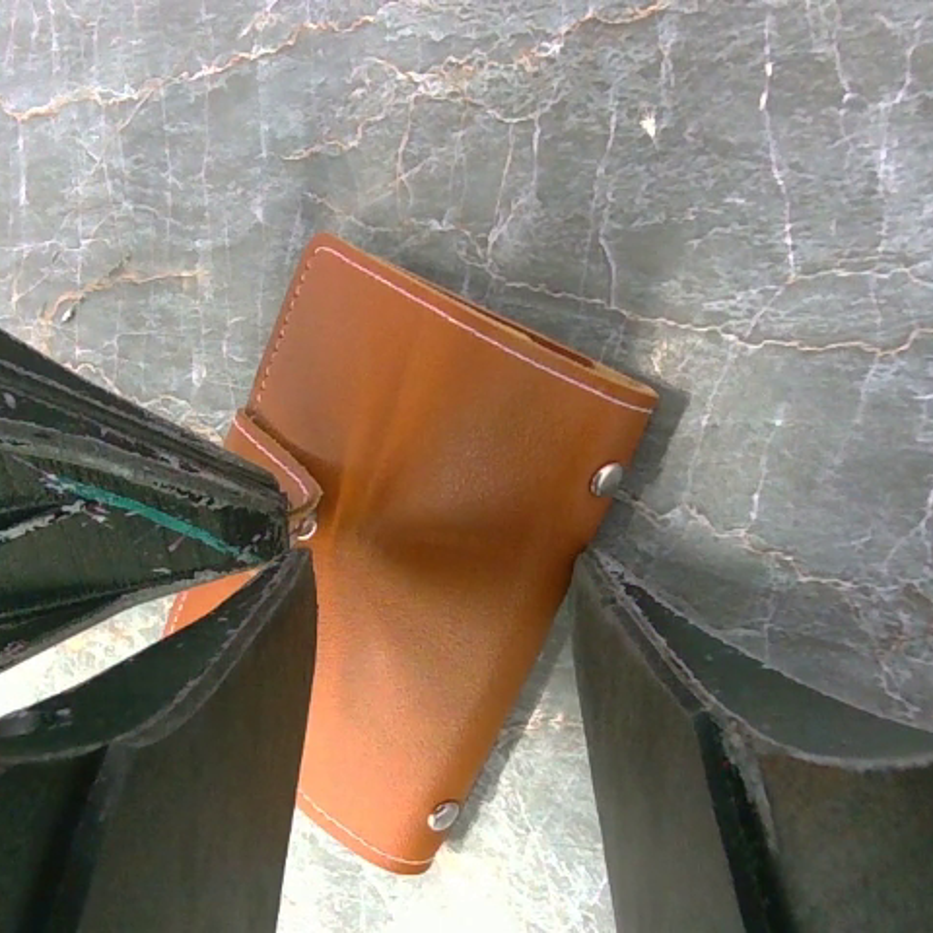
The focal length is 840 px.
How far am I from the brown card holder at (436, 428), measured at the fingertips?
24mm
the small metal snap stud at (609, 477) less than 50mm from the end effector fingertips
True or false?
True
